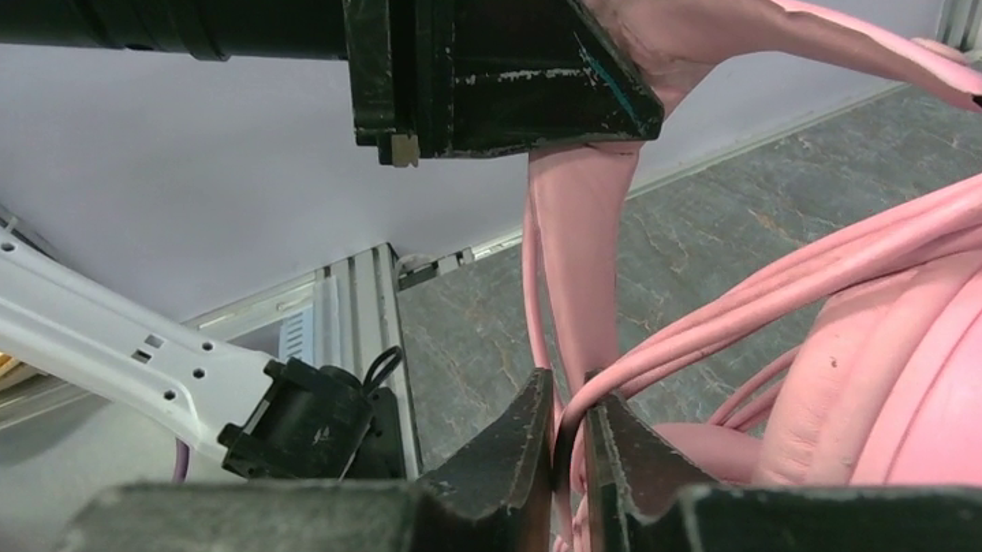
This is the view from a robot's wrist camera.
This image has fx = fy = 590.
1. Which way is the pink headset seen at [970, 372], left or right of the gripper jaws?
That's right.
